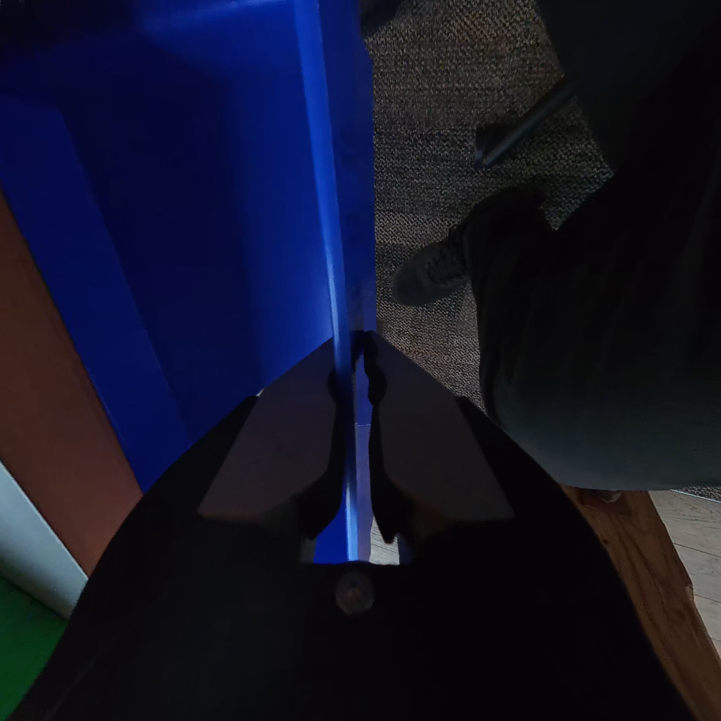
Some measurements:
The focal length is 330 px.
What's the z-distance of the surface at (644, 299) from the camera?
7 in
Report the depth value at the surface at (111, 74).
5 in
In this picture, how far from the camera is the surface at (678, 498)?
30 in
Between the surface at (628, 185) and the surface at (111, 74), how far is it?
11 in
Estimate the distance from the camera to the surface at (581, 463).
10 in
